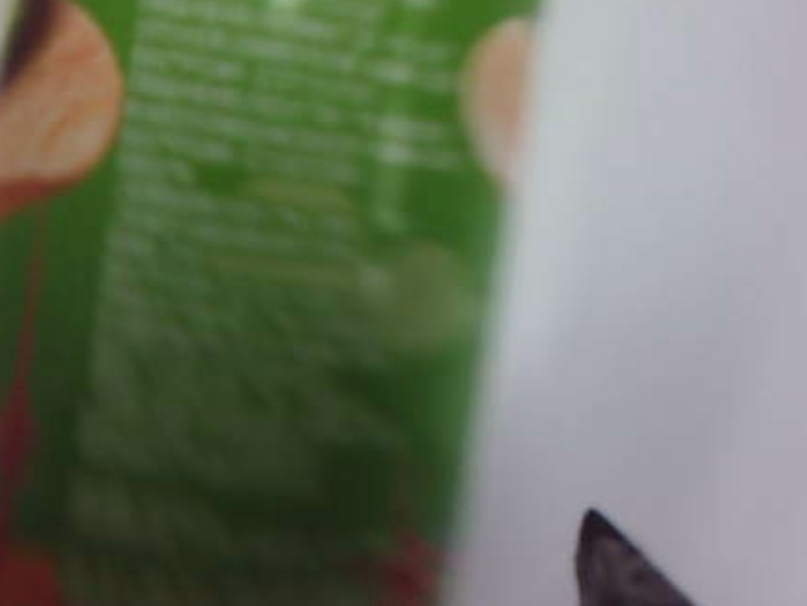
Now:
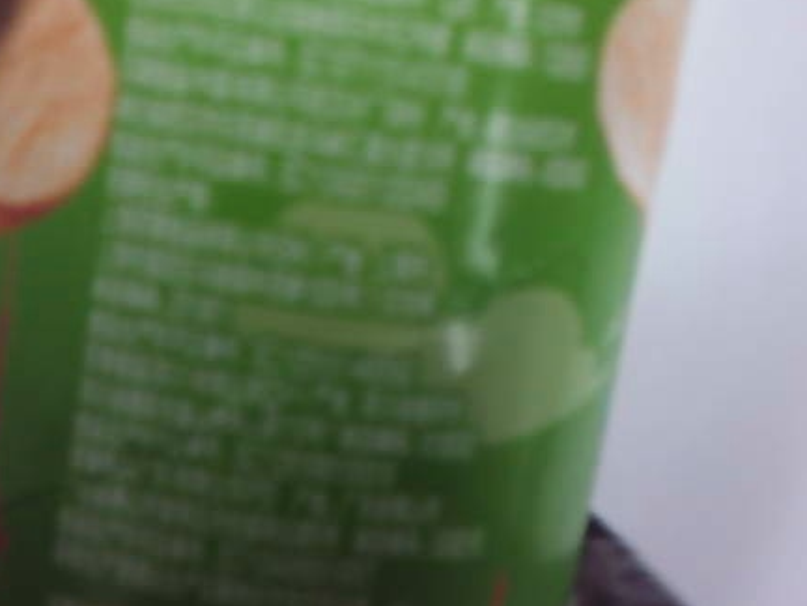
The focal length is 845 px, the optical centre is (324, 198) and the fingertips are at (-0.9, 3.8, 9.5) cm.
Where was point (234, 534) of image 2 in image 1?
[211, 426]
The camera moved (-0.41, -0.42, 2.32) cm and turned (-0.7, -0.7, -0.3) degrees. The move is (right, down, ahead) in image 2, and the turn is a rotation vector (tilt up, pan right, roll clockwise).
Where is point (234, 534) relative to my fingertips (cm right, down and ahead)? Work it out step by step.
In image 1: (211, 426)
Lens distortion: small
Corrected for the turn = (211, 426) rotated by (0.7, 0.7, 0.3) degrees = (221, 414)
Parallax in y = 414 − 534 = -120 px
Pixels from centre = 414 − 198 = 216 px
Depth = (focal length × move down − pixels from centre × move ahead) ÷ parallax = (845 × (-0.42) − 216 × 2.32) ÷ (-120) = (-354.9 − 501.12) ÷ (-120) = -856.02 ÷ (-120) = 7.1 cm
Right of the camera = (x − centre x) × depth ÷ focal length = (234 − 324) × 7.1 ÷ 845 = -0.8 cm
Down from the camera = (y − centre y) × depth ÷ focal length = (534 − 198) × 7.1 ÷ 845 = 2.8 cm
From the fingertips = (right, down, depth) − fingertips = (-0.8, 2.8, 7.1) − (-0.9, 3.8, 9.5) = (0.1, -1.0, -2.4) cm
Between the fingers? no
